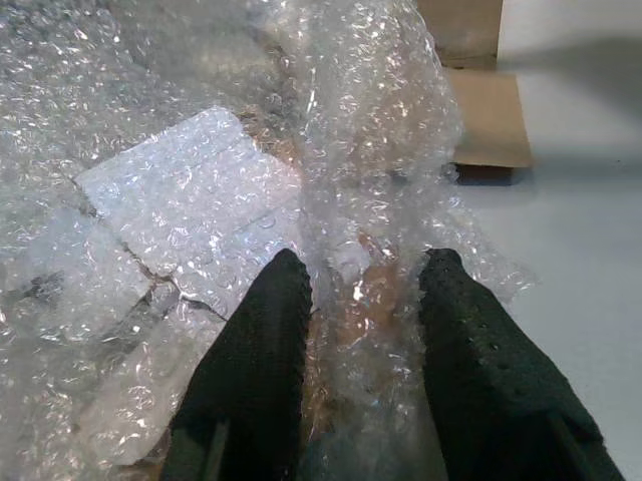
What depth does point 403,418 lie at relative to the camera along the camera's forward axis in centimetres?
8.4

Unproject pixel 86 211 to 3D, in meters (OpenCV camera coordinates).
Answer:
(-0.069, -0.008, 0.119)

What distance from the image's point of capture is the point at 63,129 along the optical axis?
0.440ft

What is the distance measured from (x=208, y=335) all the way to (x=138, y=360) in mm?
16

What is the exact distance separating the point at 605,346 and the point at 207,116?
13.2 centimetres

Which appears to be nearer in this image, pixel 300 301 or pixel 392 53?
pixel 300 301

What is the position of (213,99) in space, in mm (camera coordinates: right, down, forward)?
(-41, -52, 150)

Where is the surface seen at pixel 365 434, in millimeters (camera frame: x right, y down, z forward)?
(9, 40, 84)

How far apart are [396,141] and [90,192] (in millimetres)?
93

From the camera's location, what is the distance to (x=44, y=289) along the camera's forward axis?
10.6cm

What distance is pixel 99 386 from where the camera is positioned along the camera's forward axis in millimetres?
93

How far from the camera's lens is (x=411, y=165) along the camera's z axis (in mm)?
123

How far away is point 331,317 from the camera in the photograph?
0.10 metres

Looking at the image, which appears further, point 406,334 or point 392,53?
point 392,53

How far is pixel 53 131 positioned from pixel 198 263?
0.07 m

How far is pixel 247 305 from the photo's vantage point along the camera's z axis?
80 mm

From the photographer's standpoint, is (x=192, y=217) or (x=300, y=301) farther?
(x=192, y=217)

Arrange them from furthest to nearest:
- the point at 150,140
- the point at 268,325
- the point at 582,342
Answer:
the point at 150,140 → the point at 582,342 → the point at 268,325

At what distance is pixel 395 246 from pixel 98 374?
0.258 ft

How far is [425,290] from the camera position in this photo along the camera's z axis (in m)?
0.09

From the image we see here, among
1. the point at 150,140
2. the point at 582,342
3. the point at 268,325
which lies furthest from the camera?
the point at 150,140

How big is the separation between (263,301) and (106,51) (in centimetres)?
13.0

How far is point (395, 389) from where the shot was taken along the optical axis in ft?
0.28
